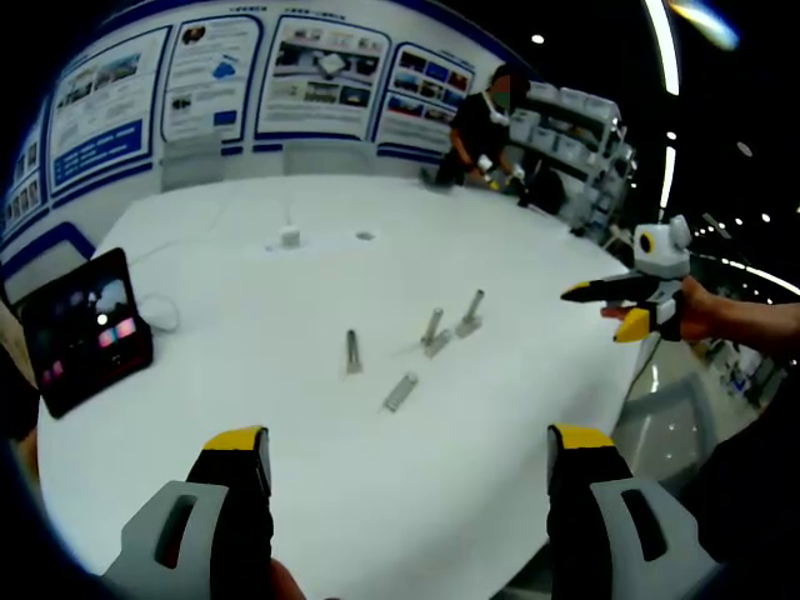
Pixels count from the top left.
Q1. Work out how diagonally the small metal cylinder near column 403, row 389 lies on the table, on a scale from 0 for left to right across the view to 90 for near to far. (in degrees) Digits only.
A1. 53

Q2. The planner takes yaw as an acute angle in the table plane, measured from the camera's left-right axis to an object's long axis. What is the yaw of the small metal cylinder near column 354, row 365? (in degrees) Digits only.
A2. 76

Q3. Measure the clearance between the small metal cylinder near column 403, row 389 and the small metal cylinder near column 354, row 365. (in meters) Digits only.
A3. 0.045

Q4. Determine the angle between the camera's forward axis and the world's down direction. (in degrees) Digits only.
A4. 54

